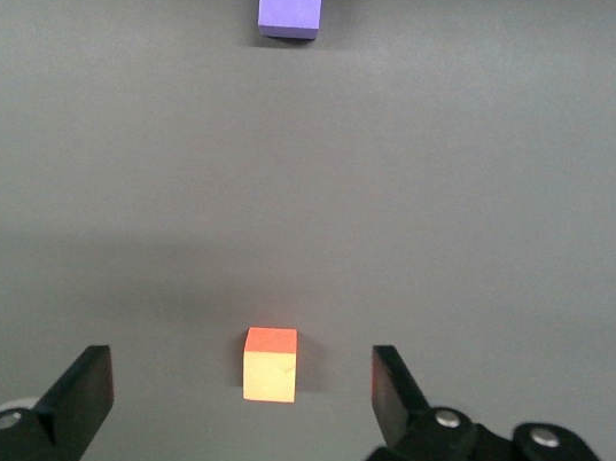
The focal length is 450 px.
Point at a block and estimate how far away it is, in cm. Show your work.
Pixel: (271, 349)
Endpoints: (268, 400), (271, 328)
Apparent size = sqrt((271 - 268)^2 + (400 - 328)^2) = 72 px
True size: about 8.3 cm
Depth = focal length * true size / apparent size = 450 * 8.3 / 72 = 51.9 cm
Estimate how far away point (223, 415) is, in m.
0.590
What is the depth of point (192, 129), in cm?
52.5
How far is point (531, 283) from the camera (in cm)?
52.7
